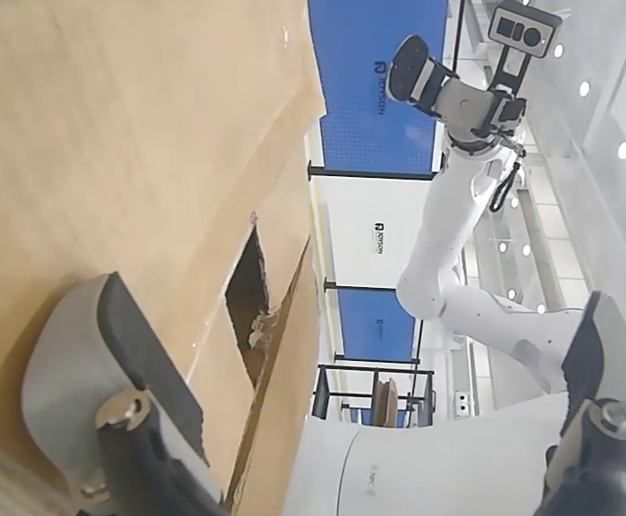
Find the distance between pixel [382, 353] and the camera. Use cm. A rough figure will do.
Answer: 463 centimetres
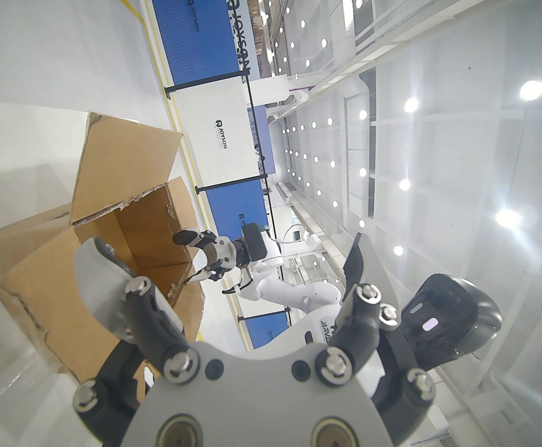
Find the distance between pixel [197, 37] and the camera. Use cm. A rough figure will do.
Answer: 242 centimetres
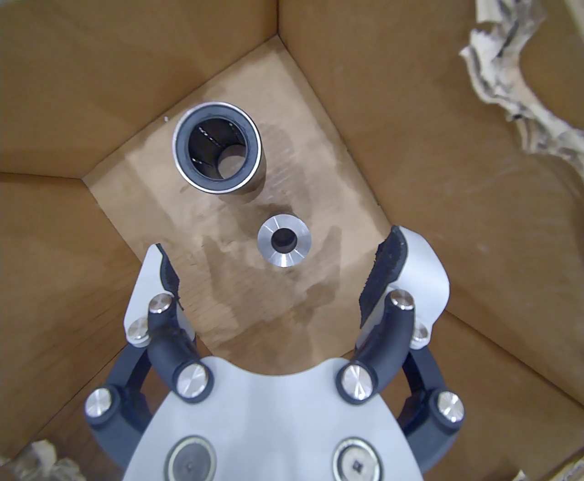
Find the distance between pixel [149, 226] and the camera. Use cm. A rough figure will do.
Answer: 20 centimetres
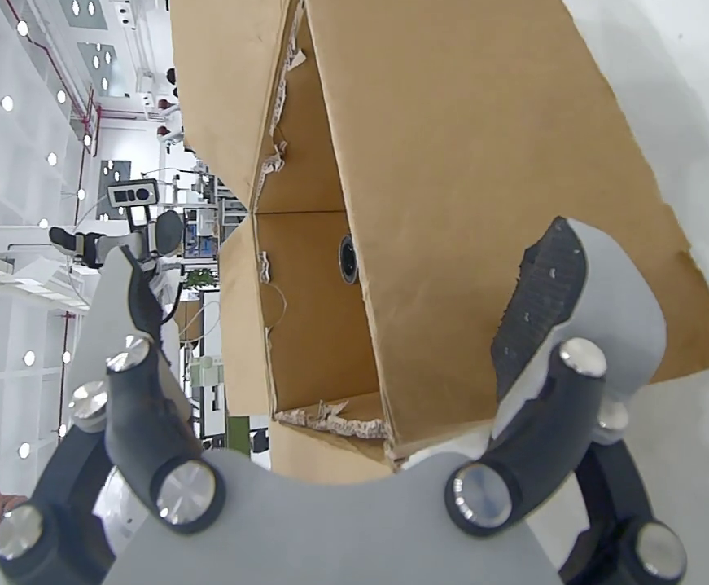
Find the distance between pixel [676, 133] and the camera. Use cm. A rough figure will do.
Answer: 17 centimetres
